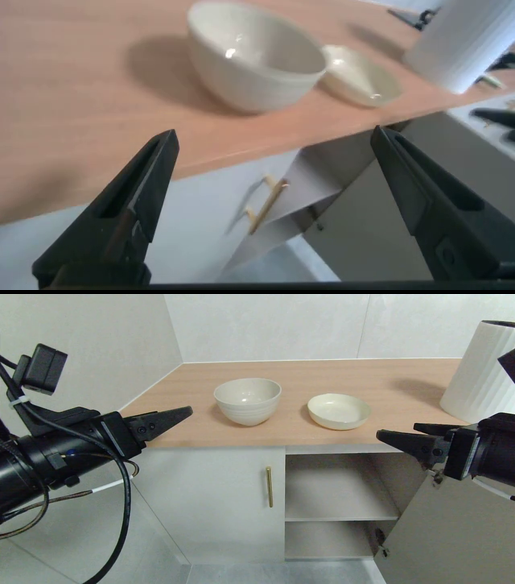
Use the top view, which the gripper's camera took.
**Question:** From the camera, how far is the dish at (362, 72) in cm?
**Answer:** around 44.9 cm

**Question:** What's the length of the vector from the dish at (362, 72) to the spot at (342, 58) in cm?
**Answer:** around 4.4 cm

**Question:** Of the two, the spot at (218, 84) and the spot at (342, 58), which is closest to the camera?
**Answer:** the spot at (218, 84)

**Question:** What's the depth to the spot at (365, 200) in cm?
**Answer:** around 73.5 cm

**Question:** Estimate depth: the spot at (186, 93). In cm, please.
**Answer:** around 23.5 cm

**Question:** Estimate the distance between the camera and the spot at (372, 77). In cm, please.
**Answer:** around 44.2 cm

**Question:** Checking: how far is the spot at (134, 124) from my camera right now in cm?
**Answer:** around 18.8 cm

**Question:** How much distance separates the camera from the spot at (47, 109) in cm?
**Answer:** around 17.1 cm

